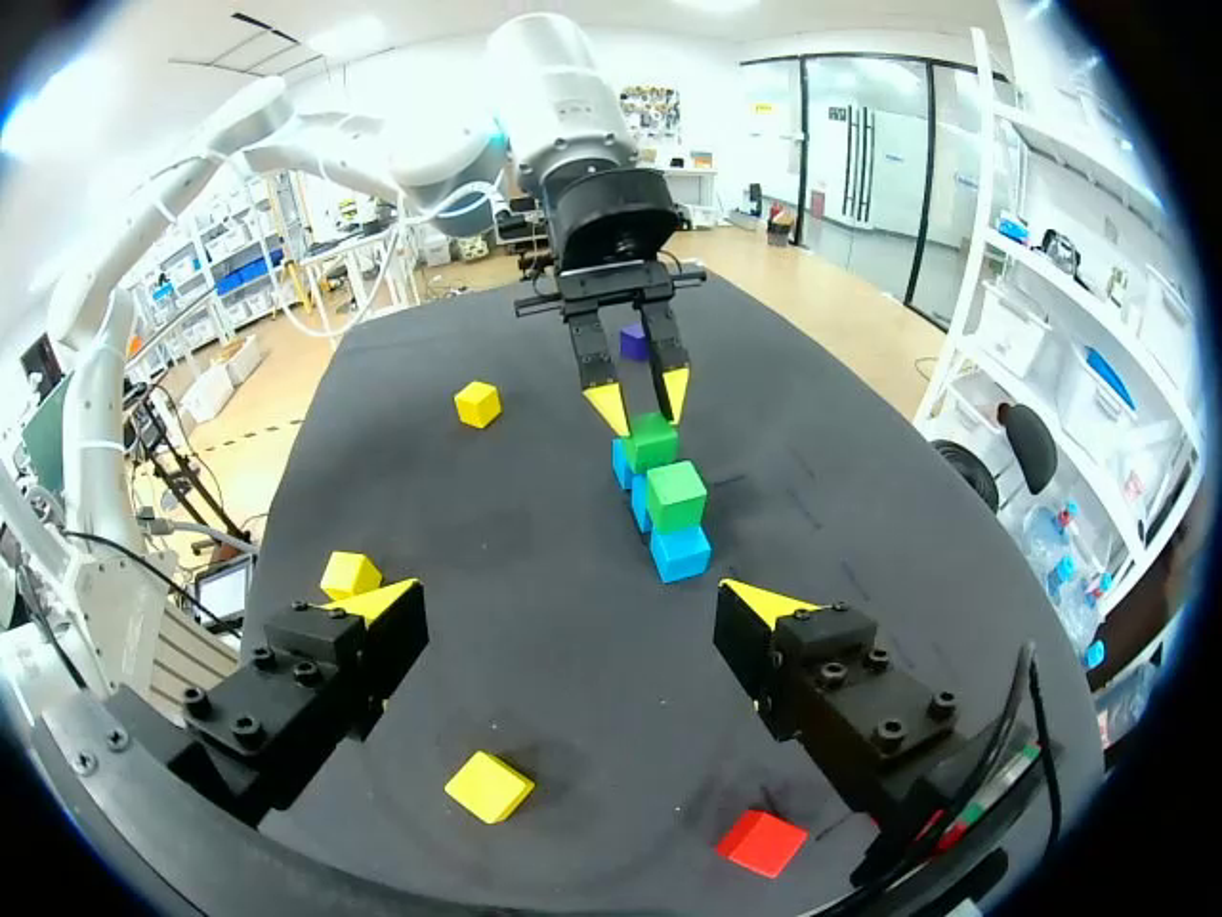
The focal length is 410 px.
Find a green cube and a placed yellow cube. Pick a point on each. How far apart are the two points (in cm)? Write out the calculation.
Green cube: pixel (676, 488), depth ≈ 23.3 cm
Placed yellow cube: pixel (350, 574), depth ≈ 22.6 cm
Offset in the image plane ≈ 21.8 cm
Depth offset = 23.3 - 22.6 = 0.7 cm
Total distance = √(offset in the image plane² + depth offset²) = √(21.8² + 0.7²) = 21.8 cm
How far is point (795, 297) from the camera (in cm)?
245.7
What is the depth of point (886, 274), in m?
2.726
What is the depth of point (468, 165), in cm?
24.5
